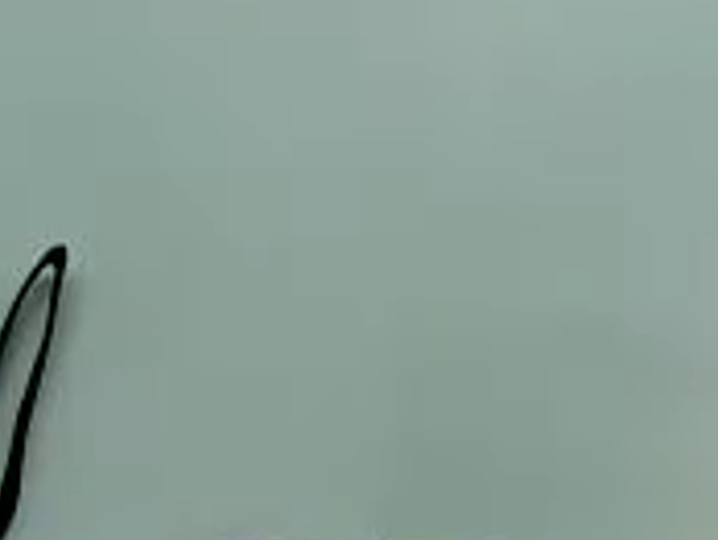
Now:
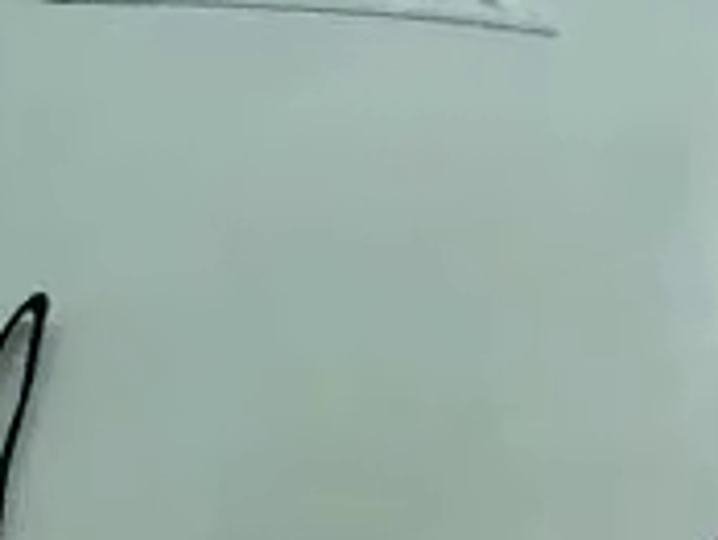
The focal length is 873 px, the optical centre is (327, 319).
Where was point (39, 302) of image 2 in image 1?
[58, 255]
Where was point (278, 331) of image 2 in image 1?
[313, 268]
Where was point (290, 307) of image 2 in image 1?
[326, 242]
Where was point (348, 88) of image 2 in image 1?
[386, 20]
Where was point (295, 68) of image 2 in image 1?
[330, 3]
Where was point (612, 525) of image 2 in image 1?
[674, 459]
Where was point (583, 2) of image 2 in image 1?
out of view
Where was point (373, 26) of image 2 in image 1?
out of view
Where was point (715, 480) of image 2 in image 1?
out of view
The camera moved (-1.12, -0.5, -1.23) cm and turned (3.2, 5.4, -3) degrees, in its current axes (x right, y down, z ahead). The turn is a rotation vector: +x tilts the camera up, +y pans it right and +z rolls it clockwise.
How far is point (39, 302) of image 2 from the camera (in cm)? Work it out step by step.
Same point in image 1: (58, 255)
Lens distortion: too large to triangulate
Estimated depth ≈ 21.9 cm
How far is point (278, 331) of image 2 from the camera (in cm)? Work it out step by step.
Same point in image 1: (313, 268)
Lens distortion: small
Corrected for the turn = (313, 268) rotated by (-3.2, -5.4, 3) degrees = (232, 314)
Disparity in x = 232 - 278 = -46 px
Pixels from centre = 232 - 327 = -95 px
Depth = (focal length * move right - pixels from centre * move ahead) / disparity = (873 * (-1.12) - (-95) * (-1.23)) / (-46) = (-977.76 - 116.85) / (-46) = -1094.61 / (-46) = 23.8 cm
